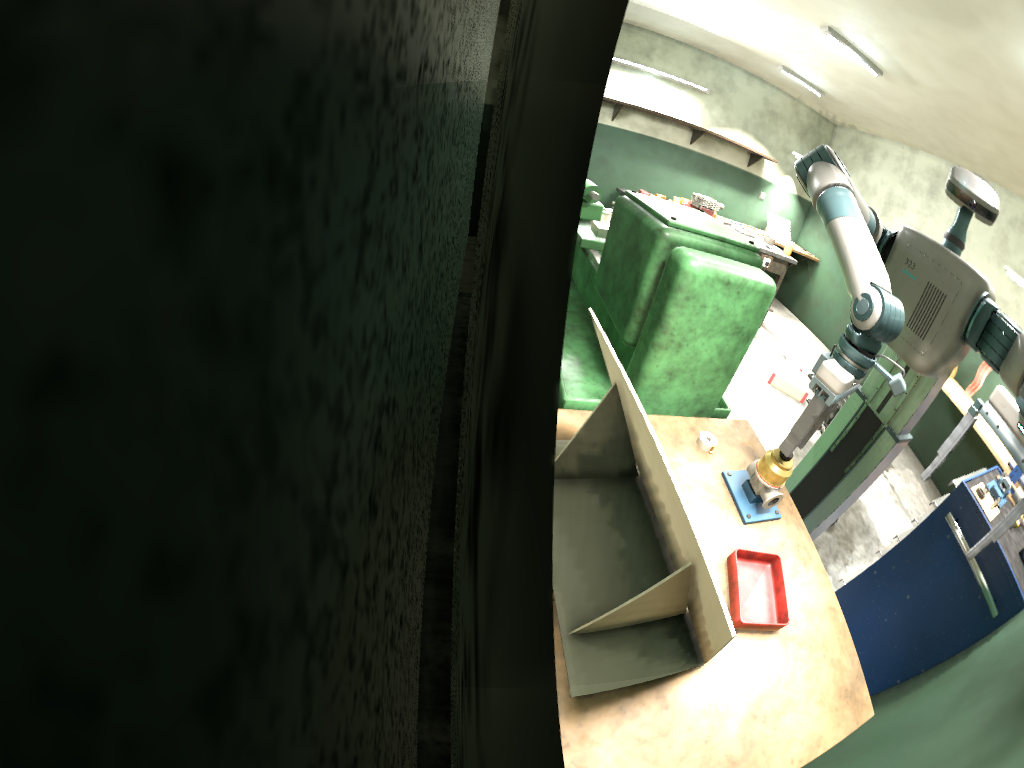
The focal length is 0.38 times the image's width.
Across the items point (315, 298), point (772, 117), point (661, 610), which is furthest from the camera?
point (772, 117)

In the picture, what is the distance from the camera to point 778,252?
113.52 inches

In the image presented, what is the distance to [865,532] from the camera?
151.1 cm

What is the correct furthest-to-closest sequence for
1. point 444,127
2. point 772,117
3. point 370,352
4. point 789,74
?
point 772,117
point 789,74
point 444,127
point 370,352

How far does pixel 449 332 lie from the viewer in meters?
2.052

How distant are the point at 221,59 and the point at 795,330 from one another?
194.15 inches

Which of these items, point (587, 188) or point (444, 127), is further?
point (587, 188)

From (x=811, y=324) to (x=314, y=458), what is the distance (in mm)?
5236

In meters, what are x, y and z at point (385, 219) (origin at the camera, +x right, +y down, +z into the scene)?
(-0.128, -0.166, 0.353)

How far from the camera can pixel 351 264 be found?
271mm

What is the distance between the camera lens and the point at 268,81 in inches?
3.97

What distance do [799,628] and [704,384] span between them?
1.856 ft

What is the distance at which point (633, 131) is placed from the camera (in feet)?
10.451

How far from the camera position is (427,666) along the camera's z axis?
38.35 inches

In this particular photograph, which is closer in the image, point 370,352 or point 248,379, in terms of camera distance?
point 248,379

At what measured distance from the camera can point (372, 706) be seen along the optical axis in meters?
0.336

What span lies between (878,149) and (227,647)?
5387 mm

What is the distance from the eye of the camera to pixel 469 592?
0.306 ft

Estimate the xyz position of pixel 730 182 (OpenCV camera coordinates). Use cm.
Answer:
(246.7, -227.5, 347.8)

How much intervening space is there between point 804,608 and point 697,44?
438.2cm

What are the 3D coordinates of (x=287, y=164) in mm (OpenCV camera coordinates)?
(-106, -103, 141)

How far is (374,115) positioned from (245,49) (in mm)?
192
